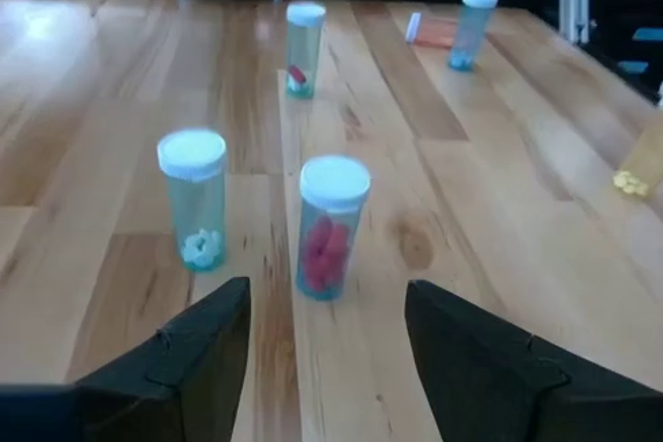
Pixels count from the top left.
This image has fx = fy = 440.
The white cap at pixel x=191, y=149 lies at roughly 17.0 cm from the camera.
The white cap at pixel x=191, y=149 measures 2.5 cm across.
